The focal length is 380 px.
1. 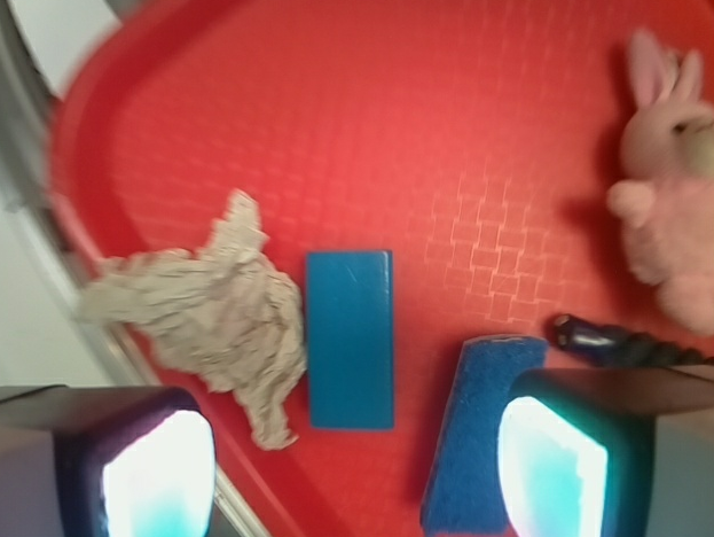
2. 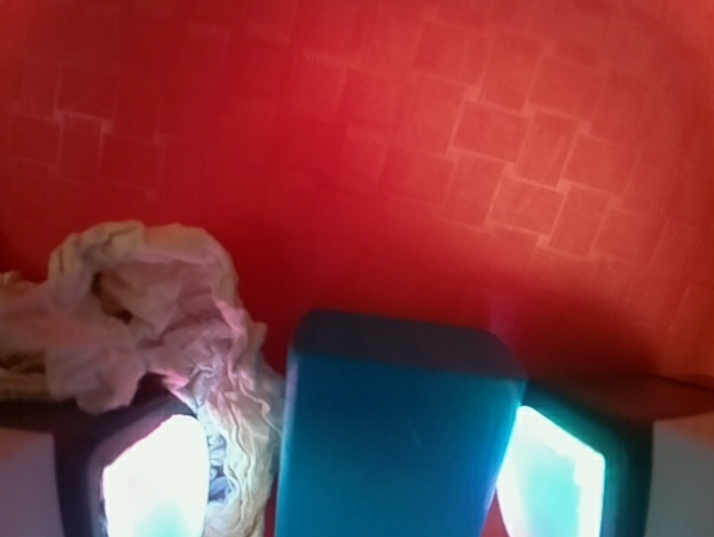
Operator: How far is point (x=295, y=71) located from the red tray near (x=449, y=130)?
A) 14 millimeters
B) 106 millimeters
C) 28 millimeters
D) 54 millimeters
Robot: C
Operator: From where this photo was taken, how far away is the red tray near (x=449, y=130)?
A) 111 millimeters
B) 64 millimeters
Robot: B
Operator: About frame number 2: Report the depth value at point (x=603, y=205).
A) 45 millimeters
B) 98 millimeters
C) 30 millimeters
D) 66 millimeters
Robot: D
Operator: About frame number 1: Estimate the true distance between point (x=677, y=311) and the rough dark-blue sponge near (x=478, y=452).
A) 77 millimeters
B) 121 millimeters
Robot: A
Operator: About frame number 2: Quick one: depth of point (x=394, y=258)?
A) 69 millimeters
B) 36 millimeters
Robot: A
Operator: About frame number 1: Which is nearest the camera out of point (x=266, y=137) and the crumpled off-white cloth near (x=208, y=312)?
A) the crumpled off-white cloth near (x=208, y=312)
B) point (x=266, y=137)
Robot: A
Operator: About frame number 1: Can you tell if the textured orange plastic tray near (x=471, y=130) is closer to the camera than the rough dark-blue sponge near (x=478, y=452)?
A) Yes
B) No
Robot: B
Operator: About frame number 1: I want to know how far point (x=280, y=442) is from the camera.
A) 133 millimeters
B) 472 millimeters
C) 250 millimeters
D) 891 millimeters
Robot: A
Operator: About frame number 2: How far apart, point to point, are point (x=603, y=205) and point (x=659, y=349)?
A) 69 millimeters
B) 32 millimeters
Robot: B
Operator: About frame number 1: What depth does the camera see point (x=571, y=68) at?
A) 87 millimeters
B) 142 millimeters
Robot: B
